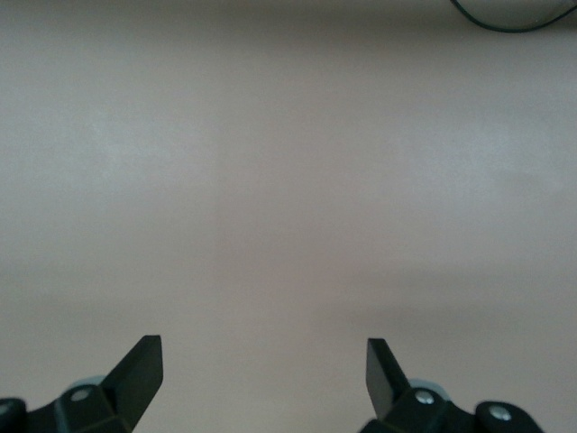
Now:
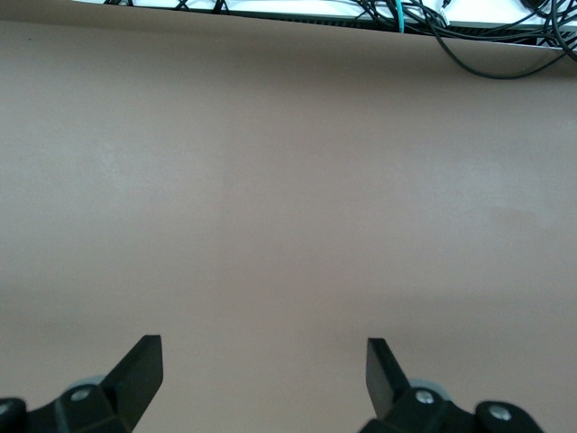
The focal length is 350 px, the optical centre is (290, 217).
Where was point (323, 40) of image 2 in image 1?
out of view
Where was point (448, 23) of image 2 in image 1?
out of view
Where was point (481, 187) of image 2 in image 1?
[488, 149]
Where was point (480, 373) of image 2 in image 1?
[483, 338]
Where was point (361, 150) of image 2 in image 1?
[362, 112]
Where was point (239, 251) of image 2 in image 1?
[237, 219]
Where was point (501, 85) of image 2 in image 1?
[512, 39]
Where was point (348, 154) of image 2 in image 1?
[349, 117]
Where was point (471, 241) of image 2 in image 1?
[476, 206]
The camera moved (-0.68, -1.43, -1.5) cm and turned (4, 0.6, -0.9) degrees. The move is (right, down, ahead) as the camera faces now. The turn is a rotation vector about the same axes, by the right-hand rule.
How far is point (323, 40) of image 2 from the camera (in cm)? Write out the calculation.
Match in image 1: out of view, so can't triangulate
Depth by eye ≈ 59.4 cm
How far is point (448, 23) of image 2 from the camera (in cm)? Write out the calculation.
Match in image 1: out of view, so can't triangulate
Depth by eye ≈ 60.9 cm
